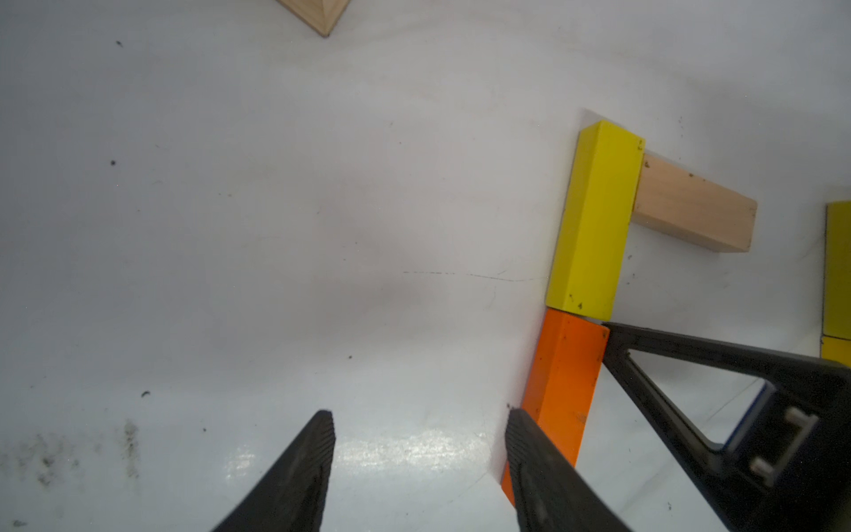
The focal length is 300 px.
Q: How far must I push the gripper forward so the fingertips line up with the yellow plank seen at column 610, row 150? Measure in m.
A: 0.089
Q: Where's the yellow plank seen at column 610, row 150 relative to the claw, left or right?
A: right
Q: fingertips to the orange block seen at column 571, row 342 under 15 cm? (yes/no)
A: yes
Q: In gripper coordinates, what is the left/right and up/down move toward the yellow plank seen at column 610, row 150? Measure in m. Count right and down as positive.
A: [0.092, -0.067]
